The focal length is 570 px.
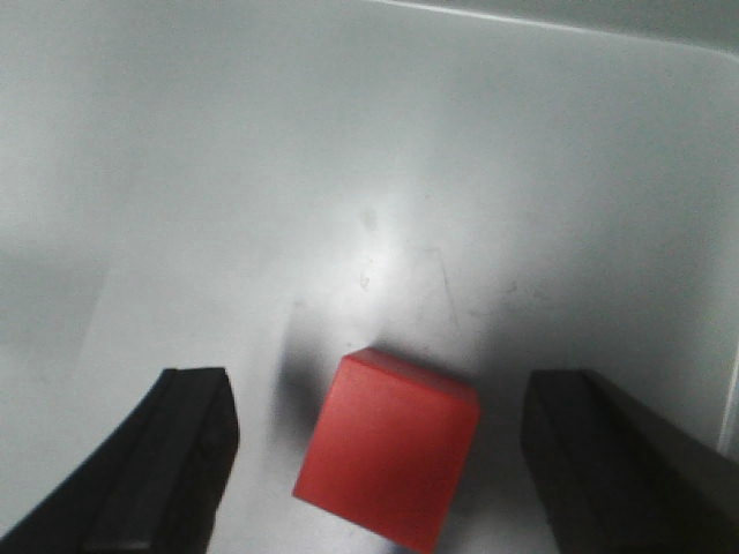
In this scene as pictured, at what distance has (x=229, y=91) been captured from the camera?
179 mm

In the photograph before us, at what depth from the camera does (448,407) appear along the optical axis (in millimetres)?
122

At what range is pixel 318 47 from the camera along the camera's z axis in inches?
6.82

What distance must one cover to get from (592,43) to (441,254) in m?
0.070

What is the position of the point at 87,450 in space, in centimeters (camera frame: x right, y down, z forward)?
(-8.7, 6.0, 18.1)

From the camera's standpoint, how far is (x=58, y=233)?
0.618 feet

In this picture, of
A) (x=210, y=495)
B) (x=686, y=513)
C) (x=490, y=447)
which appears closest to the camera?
(x=686, y=513)

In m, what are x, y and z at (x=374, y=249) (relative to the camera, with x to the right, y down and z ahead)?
(0.002, -0.003, 0.166)

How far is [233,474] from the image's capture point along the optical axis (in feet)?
0.559

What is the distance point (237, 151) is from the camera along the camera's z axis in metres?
0.177

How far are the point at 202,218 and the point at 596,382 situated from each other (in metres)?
0.123

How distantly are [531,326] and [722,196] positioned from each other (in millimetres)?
58

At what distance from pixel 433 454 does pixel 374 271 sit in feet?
0.192

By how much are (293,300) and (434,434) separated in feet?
0.213

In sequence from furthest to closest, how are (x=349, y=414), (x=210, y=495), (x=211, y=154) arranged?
(x=211, y=154) → (x=349, y=414) → (x=210, y=495)

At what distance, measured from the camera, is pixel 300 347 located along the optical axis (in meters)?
0.169

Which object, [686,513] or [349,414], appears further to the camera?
[349,414]

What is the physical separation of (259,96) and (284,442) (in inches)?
4.09

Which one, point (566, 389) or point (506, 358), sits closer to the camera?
point (566, 389)

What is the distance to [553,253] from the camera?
156 millimetres

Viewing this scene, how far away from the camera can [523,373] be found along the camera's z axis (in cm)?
15.6

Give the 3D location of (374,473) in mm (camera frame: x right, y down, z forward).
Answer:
(2, 46, 124)

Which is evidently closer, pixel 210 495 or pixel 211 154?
pixel 210 495
